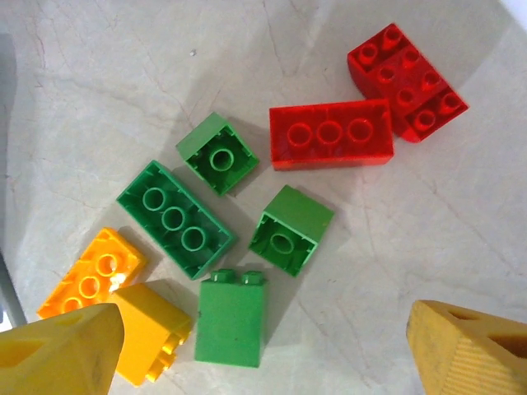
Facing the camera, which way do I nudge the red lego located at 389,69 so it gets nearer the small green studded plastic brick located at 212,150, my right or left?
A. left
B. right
B.
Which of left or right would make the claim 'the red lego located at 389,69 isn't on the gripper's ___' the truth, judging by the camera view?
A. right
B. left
B.
